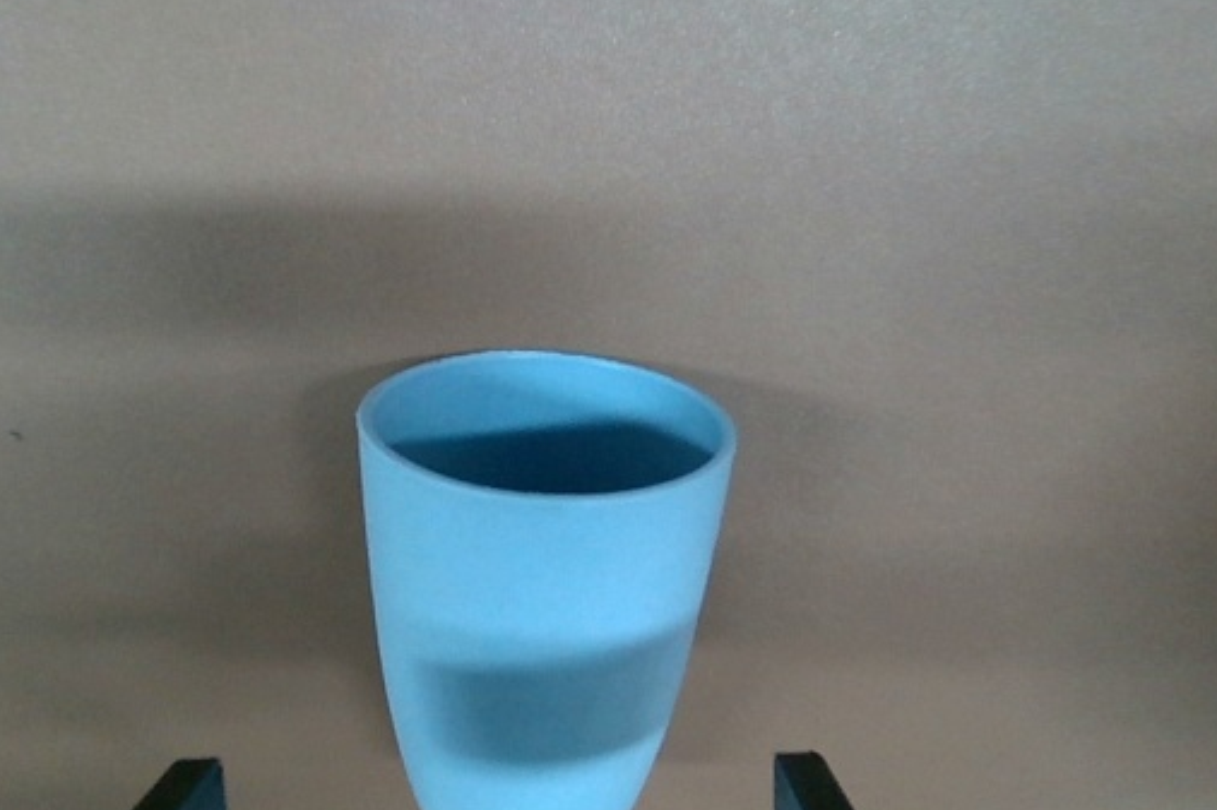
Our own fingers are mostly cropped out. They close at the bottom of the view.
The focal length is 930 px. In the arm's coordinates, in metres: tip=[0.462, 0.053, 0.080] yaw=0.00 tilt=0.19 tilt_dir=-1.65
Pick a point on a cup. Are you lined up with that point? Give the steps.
Cup: at (496, 674)
Going straight down, the gripper lands at: (511, 687)
Error right in the image ≈ -0.003 m
Error up in the image ≈ 0.003 m
Image right, in the arm's axes = (cos(yaw), sin(yaw)) = (cos(0.00), sin(0.00)) = (1.000, 0.000)
Image up, in the arm's axes = (-sin(yaw), cos(yaw)) = (0.000, 1.000)
Move = error right × image right + error up × image up = -0.003 × (1.000, 0.000) + 0.003 × (0.000, 1.000) = (-0.003, 0.003) m
Goal = tip + move = (0.462, 0.053) + (-0.003, 0.003) = (0.459, 0.056) m
Distance to move = √((-0.003)² + 0.003²) = 0.004 m
Lined up (within 0.02 m)? 0.004 < 0.02, so yes
